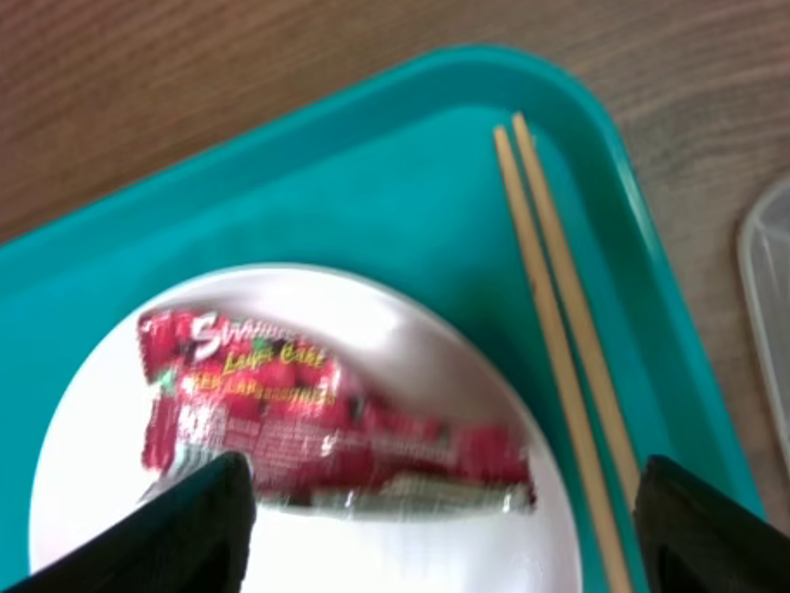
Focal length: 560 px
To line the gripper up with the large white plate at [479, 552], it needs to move 1.2 cm to the right.
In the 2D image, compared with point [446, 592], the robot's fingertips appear higher.
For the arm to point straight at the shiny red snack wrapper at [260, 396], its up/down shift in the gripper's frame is 3.7 cm down.
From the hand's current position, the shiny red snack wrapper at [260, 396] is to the left.
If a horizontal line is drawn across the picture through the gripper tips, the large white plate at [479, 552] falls below it.
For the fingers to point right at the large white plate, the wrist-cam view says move down.
